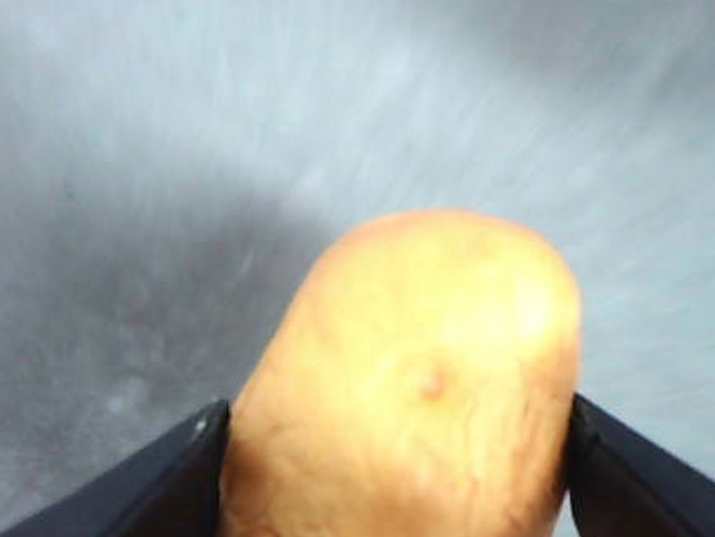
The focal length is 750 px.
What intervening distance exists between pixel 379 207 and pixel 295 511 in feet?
0.69

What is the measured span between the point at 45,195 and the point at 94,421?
0.10 metres

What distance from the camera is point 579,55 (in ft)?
1.03

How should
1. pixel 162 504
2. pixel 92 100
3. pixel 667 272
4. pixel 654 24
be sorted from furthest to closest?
pixel 92 100
pixel 654 24
pixel 667 272
pixel 162 504

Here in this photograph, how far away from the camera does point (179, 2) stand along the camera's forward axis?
34.7 cm

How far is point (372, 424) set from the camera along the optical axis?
0.10 metres

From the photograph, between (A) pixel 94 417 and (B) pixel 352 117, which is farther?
(B) pixel 352 117

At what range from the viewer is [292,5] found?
13.37 inches

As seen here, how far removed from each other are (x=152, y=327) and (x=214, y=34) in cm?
13.4

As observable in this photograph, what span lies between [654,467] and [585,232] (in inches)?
8.10

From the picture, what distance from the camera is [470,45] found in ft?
1.06

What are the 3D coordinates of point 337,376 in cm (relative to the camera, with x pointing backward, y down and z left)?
(-11.1, 1.6, 0.3)

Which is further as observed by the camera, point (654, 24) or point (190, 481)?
point (654, 24)

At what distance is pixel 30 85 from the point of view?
0.34 metres

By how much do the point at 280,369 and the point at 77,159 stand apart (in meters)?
0.24

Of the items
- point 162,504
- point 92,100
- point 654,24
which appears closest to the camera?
point 162,504

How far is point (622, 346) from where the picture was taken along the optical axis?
0.925ft

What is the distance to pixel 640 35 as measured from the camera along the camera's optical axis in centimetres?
31.2

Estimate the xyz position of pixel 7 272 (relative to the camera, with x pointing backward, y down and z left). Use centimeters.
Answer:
(-31.8, 0.2, 14.2)

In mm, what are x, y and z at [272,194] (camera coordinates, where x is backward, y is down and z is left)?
(-316, -31, 35)

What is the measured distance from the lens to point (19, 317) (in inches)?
12.26

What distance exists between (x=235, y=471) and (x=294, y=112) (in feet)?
0.75

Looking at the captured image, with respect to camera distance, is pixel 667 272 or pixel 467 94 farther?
pixel 467 94
